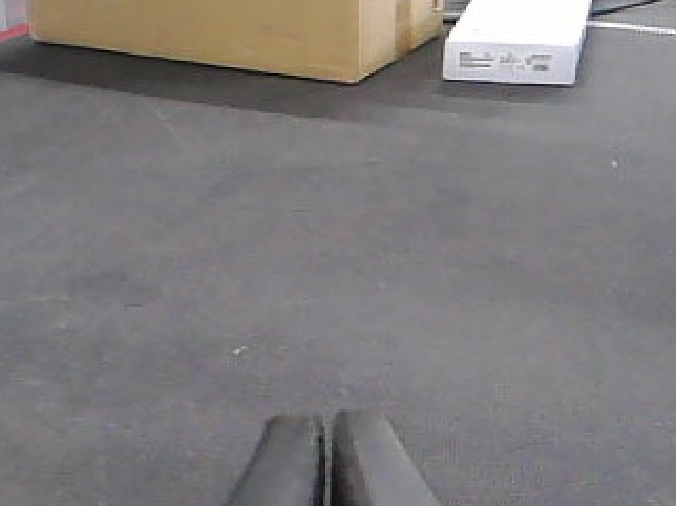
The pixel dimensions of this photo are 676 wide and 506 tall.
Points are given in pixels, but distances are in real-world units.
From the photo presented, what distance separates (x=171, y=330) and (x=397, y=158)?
0.34 metres

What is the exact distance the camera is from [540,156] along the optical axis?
916 millimetres

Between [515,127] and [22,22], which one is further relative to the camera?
[22,22]

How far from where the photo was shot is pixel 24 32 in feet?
4.49

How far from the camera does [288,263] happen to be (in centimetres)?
73.2

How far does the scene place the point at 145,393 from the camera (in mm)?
587

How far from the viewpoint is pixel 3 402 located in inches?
22.94

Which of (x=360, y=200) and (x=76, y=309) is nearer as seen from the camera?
(x=76, y=309)

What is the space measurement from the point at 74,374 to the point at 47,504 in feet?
0.38

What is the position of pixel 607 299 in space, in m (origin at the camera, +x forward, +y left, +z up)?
(0.680, -0.175, -0.030)

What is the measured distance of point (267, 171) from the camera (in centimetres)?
89.4

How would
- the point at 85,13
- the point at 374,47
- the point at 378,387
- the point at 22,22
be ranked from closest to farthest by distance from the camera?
the point at 378,387 → the point at 374,47 → the point at 85,13 → the point at 22,22

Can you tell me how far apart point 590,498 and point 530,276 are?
0.758 ft

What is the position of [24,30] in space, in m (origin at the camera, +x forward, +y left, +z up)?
(1.368, 0.415, 0.295)

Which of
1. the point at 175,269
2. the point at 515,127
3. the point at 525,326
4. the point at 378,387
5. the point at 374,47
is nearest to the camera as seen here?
the point at 378,387

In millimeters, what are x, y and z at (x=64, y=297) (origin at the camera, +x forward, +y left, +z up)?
(690, 182, -29)

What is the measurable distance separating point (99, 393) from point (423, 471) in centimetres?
19.2

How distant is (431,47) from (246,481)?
119.4 cm

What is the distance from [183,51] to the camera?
1.19 metres

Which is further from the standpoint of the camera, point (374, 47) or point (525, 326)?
point (374, 47)

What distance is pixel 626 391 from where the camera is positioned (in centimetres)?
58.2

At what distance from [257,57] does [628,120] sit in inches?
16.06

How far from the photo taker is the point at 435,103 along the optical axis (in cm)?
105.5
